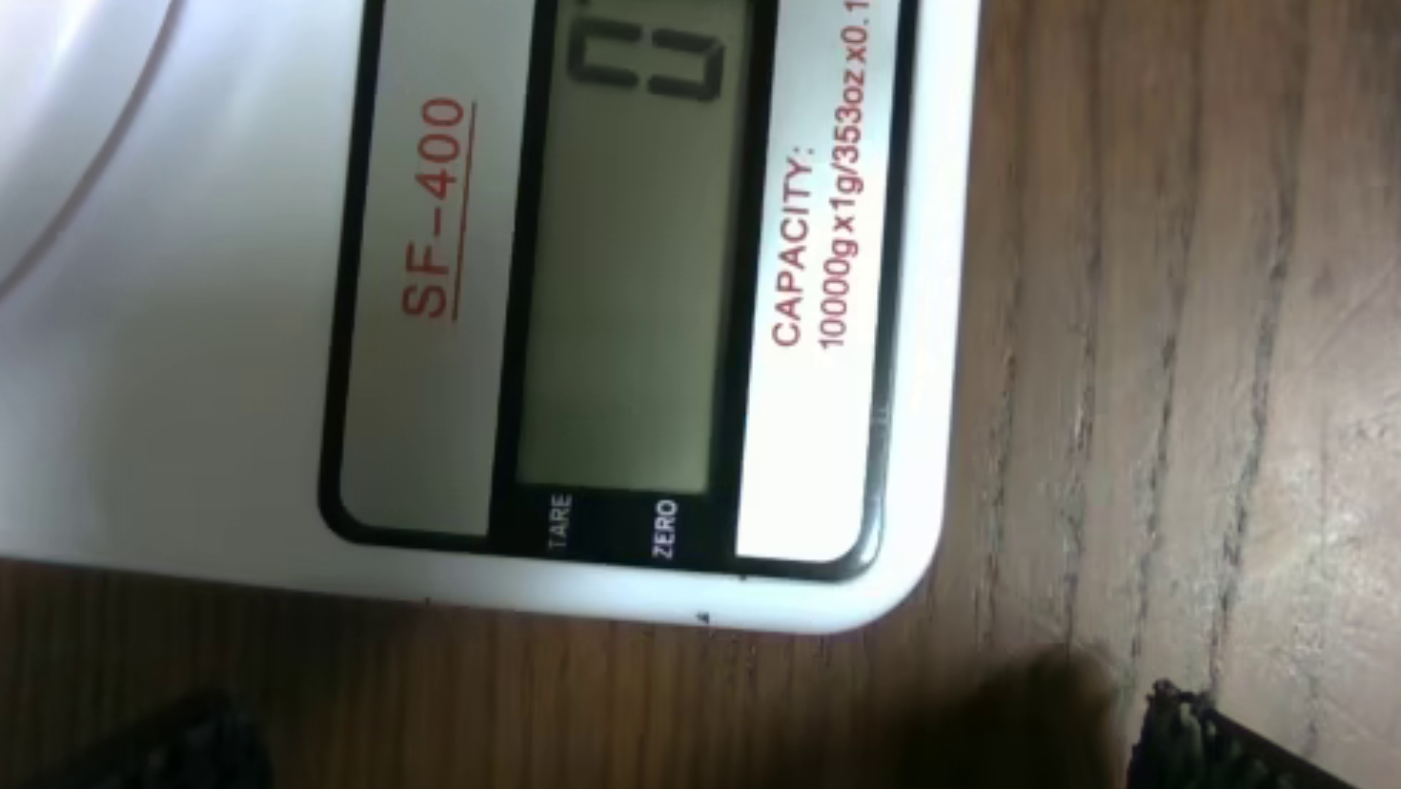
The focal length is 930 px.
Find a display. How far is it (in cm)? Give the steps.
Location: (650, 50)
Endpoints: (535, 230), (729, 245)
Apparent span = √((729 − 535)² + (245 − 230)²) = 195 px
Real span ≈ 2.0 cm
Distance = focal length × real span ÷ apparent span = 930 × 2.0 ÷ 195 = 9.5 cm
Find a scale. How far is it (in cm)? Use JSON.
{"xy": [375, 250], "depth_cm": 9.4}
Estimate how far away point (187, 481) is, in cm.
9.4
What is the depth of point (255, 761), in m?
0.114
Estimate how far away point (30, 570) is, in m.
0.121
